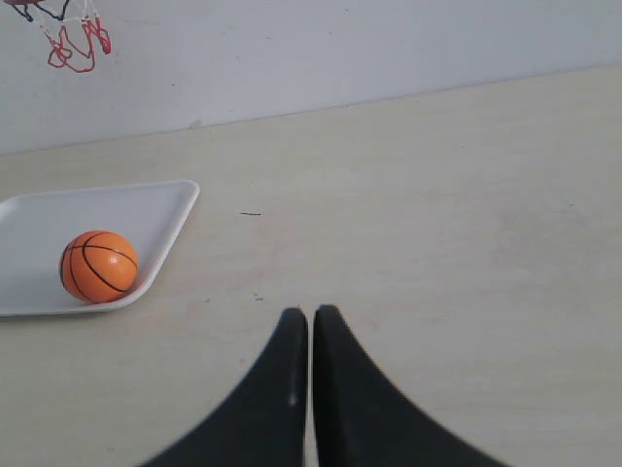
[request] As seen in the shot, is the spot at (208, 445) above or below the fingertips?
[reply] below
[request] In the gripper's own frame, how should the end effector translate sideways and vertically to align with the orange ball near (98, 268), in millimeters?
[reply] left 161; down 99
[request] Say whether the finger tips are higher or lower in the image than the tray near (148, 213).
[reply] lower
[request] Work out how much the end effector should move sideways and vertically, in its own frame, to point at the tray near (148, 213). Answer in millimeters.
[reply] left 168; down 107
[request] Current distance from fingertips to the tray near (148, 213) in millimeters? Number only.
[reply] 431
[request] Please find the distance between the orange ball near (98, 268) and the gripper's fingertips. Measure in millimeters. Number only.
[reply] 304
